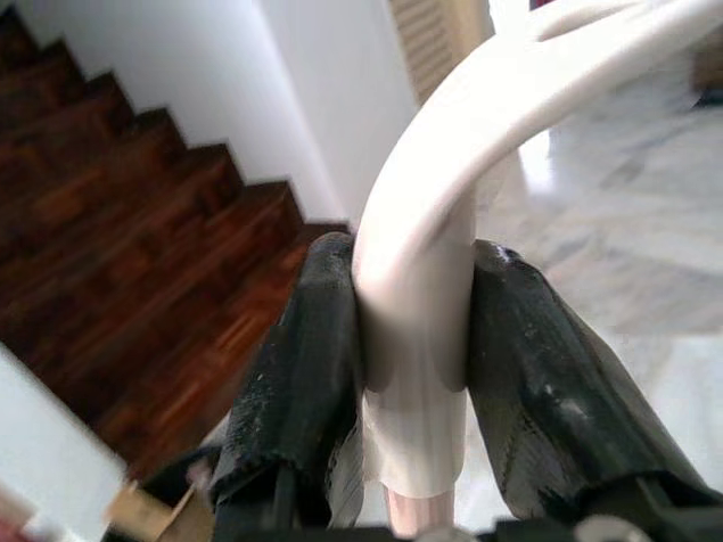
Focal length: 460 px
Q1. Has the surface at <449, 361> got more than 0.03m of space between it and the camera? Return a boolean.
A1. True

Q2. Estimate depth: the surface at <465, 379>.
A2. Its depth is about 8.6cm.

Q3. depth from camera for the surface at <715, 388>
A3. 84.1cm from the camera.

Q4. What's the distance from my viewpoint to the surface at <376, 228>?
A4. I'd estimate 7.0cm.

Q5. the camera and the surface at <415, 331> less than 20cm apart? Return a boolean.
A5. True

